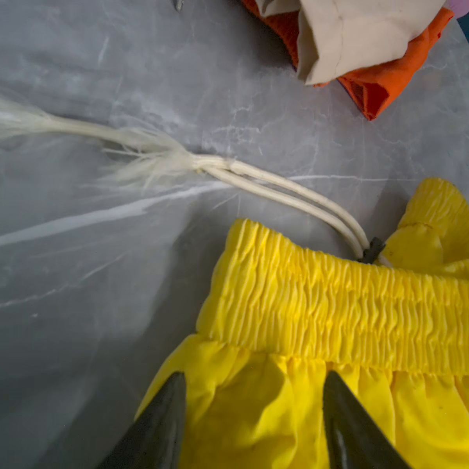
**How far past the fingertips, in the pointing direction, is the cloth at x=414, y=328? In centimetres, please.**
About 3.7 cm, forward only.

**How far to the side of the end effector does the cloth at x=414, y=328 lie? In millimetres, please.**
Approximately 81 mm right.

